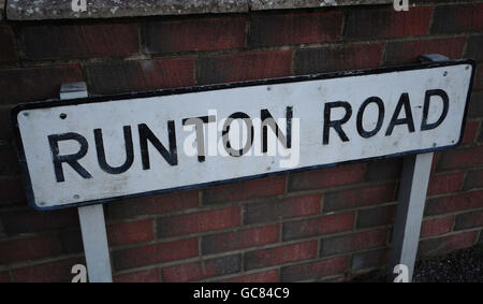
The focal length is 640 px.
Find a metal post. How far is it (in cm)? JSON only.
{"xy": [410, 204], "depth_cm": 152.8}
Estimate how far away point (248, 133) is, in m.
1.275
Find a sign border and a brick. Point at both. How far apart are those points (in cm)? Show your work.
Sign border: pixel (219, 88), depth ≈ 121.8 cm
Brick: pixel (79, 41), depth ≈ 119.5 cm
Offset across the image ≈ 27.2 cm
Depth offset = 121.8 - 119.5 = 2.3 cm
Straight-line distance = sqrt(offset across the image^2 + depth offset^2) = sqrt(27.2^2 + 2.3^2) = 27.3 cm
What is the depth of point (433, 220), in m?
1.683
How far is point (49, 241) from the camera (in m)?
1.377
